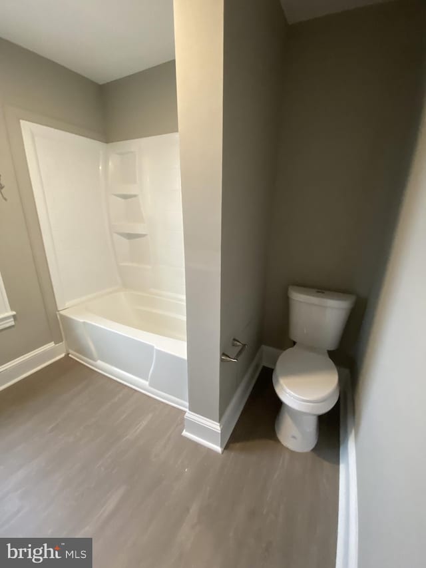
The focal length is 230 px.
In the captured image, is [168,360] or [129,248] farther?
[129,248]

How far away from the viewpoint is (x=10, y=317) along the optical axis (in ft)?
5.72

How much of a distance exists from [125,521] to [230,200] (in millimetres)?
1477

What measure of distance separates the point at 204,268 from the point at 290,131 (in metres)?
1.15

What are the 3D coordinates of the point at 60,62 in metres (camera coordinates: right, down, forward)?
(-1.16, -1.69, 1.77)

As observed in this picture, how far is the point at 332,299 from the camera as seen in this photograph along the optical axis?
1444 mm

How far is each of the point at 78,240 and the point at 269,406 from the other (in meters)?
2.13

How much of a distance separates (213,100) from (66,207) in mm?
1759

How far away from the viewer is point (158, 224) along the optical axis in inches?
86.7

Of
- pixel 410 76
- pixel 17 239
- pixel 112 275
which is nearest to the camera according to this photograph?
pixel 410 76

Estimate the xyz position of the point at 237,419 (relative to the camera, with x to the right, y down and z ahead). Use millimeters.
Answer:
(162, 874, 1499)

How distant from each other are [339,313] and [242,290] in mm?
659

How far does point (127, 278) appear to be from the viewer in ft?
8.36

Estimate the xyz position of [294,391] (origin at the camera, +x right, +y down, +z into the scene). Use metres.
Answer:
(0.42, 0.55, 1.19)

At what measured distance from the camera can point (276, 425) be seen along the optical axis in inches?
56.6

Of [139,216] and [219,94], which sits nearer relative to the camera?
[219,94]

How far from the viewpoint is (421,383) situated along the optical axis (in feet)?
1.96

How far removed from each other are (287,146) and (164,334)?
186 cm

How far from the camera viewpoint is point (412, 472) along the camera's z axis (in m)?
0.56

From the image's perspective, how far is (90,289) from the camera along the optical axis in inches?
90.6

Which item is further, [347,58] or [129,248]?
[129,248]

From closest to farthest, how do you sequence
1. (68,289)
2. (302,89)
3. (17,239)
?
1. (302,89)
2. (17,239)
3. (68,289)

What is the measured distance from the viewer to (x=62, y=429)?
1437mm
